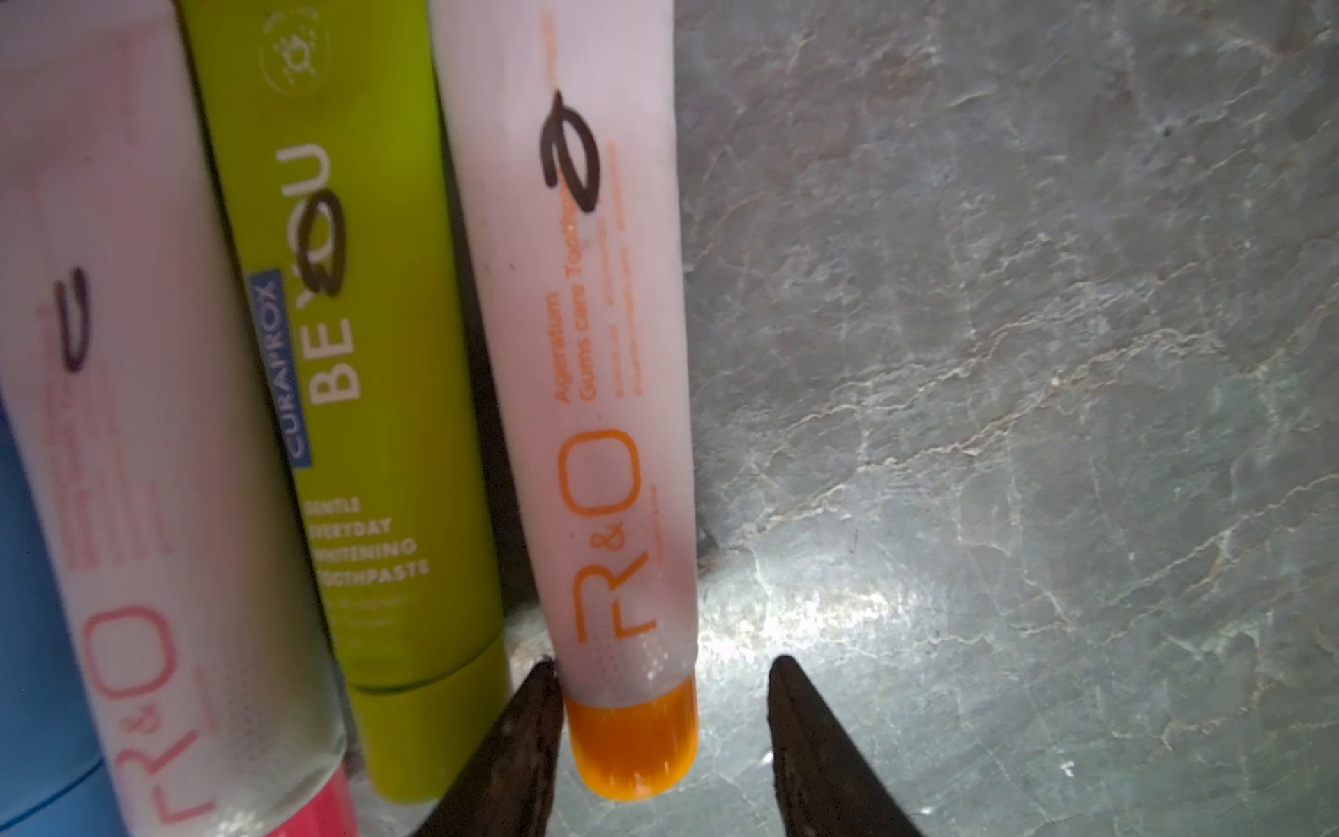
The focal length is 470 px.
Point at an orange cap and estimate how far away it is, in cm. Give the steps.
Location: (630, 738)
Opposite edges: (573, 755), (699, 726)
Apparent size = √((699 − 573)² + (755 − 726)²) = 129 px
Real size ≈ 2.5 cm
Depth = focal length × real size ÷ apparent size = 470 × 2.5 ÷ 129 = 9.1 cm
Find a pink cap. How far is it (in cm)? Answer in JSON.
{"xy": [327, 812], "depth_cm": 9.7}
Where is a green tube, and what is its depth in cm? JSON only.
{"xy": [376, 435], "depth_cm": 8.2}
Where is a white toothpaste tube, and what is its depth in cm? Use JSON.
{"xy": [579, 326], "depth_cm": 7.8}
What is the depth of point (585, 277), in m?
0.078
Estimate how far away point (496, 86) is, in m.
0.077
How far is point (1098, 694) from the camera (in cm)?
13.8
